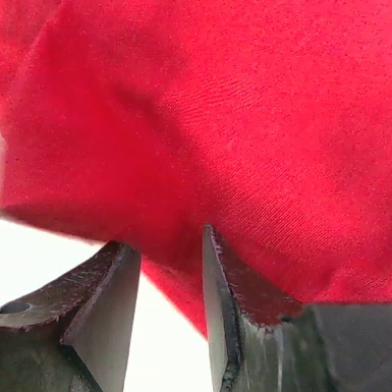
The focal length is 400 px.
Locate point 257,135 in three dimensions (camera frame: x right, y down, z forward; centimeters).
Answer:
(2.0, -2.0, 13.2)

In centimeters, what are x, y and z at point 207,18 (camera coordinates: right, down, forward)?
(0.4, -5.7, 12.7)

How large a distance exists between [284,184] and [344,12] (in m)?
0.05

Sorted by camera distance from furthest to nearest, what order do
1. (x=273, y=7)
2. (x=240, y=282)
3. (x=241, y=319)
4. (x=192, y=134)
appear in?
(x=192, y=134) > (x=273, y=7) > (x=240, y=282) > (x=241, y=319)

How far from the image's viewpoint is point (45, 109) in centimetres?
14.2

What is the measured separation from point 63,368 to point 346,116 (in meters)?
0.10

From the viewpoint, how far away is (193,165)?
0.14 meters

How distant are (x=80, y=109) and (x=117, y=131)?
0.02 meters

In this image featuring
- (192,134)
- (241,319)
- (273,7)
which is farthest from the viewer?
(192,134)

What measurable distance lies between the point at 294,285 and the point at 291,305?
0.07 metres

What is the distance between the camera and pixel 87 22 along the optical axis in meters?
0.14

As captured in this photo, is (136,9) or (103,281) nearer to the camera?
(103,281)

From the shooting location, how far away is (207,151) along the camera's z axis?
0.14 meters

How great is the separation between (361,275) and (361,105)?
5.6 cm

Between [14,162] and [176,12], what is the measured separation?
0.08 m

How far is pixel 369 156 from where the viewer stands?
122 millimetres

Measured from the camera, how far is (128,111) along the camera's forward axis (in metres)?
0.15

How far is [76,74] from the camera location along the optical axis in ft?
0.47

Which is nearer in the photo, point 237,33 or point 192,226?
point 237,33

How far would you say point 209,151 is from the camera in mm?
138

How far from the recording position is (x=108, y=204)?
144 millimetres

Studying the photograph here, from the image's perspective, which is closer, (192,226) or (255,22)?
(255,22)

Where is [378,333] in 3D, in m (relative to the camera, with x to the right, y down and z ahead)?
(0.015, 0.011, 0.033)
